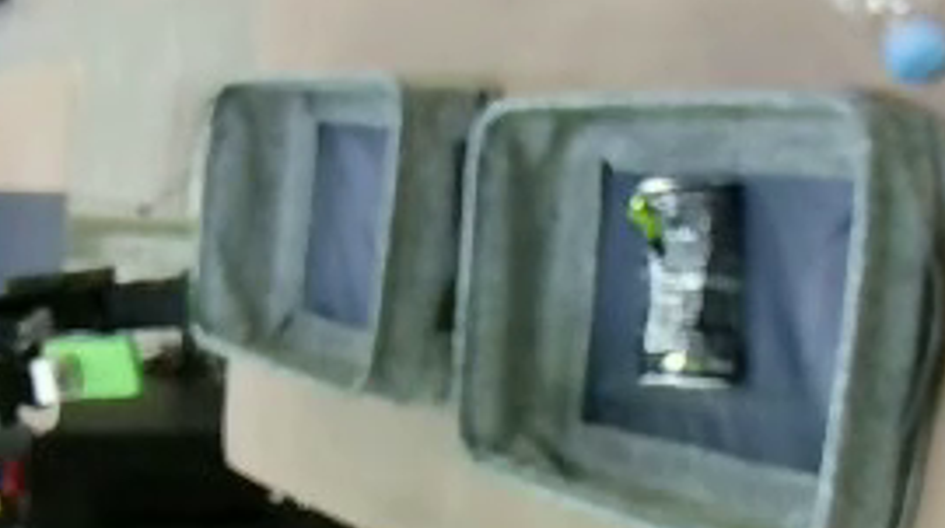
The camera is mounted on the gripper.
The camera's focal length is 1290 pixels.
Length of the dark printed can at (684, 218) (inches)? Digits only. 4.3
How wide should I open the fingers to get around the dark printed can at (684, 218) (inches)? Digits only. 2.0
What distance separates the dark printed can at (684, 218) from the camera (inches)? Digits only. 26.7
